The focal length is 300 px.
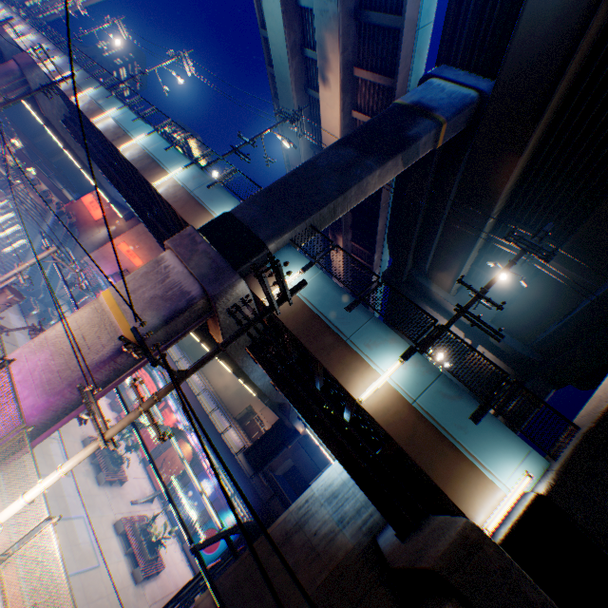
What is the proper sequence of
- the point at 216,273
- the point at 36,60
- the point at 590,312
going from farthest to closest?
the point at 36,60, the point at 590,312, the point at 216,273

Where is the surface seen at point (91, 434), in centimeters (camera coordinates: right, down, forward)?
(-1758, 1082, 2517)

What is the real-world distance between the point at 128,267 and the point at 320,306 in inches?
1615

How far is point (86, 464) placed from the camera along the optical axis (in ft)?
73.0

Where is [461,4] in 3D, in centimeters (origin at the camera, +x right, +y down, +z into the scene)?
(777, -1480, 1502)

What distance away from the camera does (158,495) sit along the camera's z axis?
25812 mm

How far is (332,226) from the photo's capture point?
3262 centimetres

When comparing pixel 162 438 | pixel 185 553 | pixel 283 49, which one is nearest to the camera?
pixel 162 438

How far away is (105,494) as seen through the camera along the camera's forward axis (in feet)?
71.5

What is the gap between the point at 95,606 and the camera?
15578 millimetres

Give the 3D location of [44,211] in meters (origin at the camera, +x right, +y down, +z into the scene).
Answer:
(-30.69, -10.94, 35.91)

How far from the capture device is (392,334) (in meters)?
10.2

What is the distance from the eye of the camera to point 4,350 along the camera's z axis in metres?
9.00

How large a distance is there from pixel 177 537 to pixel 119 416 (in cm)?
1249

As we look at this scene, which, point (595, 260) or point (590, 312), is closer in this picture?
point (595, 260)

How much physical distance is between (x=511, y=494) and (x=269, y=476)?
41.5 m

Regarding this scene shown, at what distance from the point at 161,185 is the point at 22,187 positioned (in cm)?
2998

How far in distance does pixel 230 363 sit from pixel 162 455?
60.6 feet

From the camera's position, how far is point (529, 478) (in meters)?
7.74

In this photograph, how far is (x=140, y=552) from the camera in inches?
783

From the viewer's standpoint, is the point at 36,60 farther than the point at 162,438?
Yes

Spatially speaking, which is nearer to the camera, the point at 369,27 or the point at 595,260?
the point at 595,260

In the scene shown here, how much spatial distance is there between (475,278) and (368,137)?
53.7 feet
